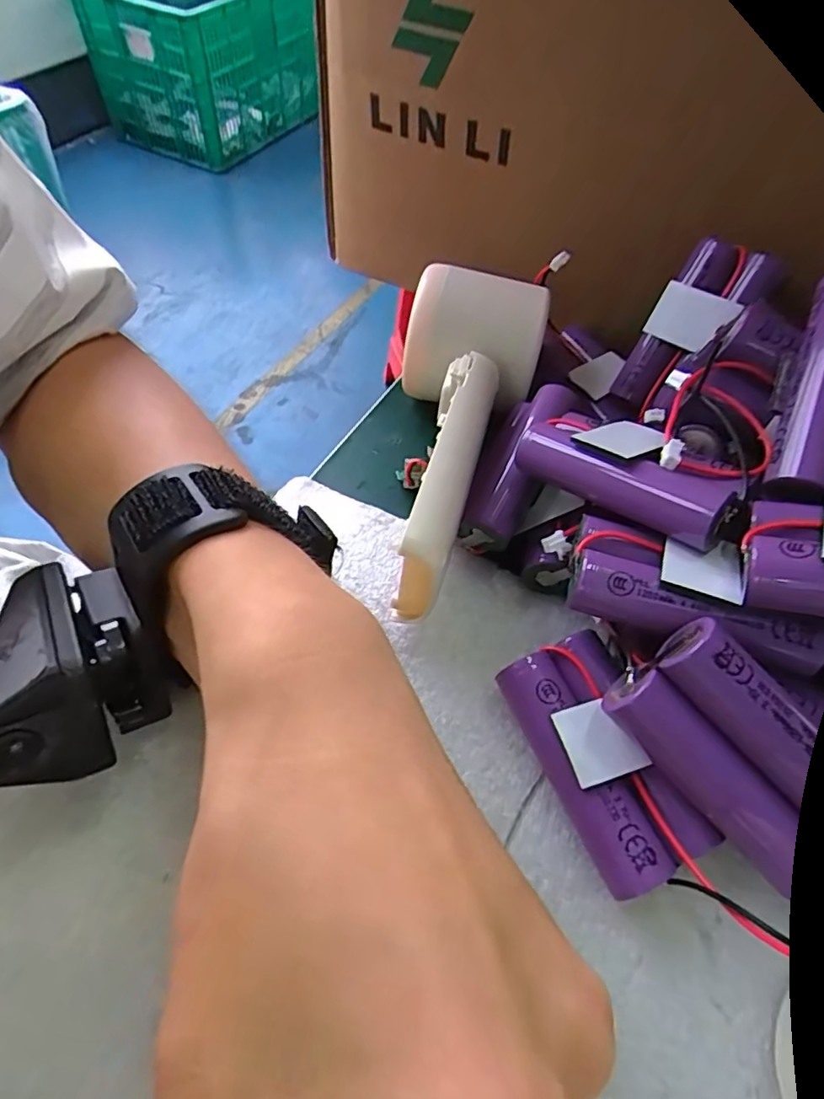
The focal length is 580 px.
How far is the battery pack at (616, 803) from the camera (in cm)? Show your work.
Edges: (535, 651), (672, 877)
Actual size ≈ 7.5 cm
Apparent size = √((672 − 535)² + (877 − 651)²) = 264 px
Distance = focal length × actual size / apparent size = 580 × 7.5 / 264 = 16.5 cm
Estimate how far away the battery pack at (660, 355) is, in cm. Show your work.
Edges: (756, 252), (638, 414)
Actual size ≈ 8.0 cm
Apparent size = √((756 − 638)² + (414 − 252)²) = 200 px
Distance = focal length × actual size / apparent size = 580 × 8.0 / 200 = 23.2 cm
